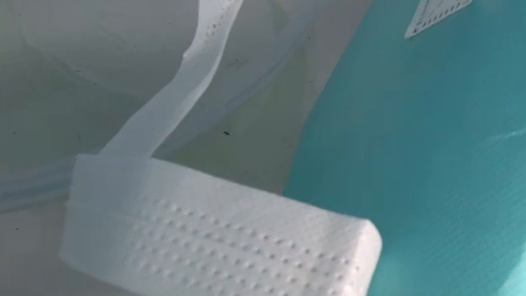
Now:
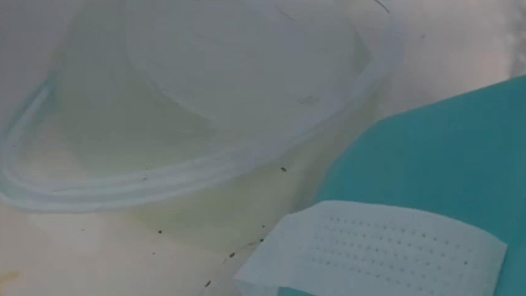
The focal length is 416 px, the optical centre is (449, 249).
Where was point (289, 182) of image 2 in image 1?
[236, 145]
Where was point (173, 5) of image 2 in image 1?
out of view
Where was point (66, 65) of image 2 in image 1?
out of view
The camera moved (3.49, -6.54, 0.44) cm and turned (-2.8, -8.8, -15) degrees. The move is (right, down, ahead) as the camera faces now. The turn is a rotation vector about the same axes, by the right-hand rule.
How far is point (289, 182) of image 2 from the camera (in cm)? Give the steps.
In image 1: (236, 145)
Lens distortion: small, but non-square pixels can throw off triangulation
Depth by eye: about 28.9 cm
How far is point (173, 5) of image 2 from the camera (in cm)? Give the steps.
In image 1: out of view, so can't triangulate
Depth by eye: about 27.1 cm
